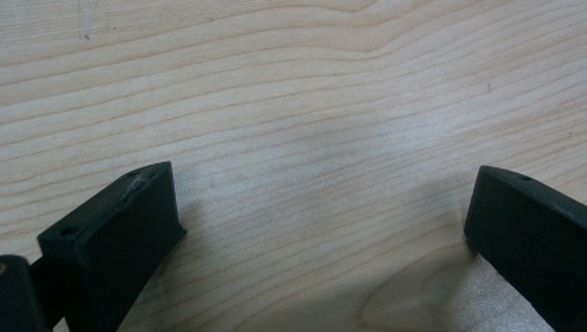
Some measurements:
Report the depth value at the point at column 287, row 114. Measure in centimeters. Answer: 11.6 cm.
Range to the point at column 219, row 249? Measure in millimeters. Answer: 95 mm.
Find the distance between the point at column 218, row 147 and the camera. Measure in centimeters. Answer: 11.0 cm.
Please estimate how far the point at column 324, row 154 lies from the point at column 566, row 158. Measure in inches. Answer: 3.5 in.
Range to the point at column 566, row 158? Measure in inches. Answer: 4.3 in.
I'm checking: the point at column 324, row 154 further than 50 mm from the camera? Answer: Yes.
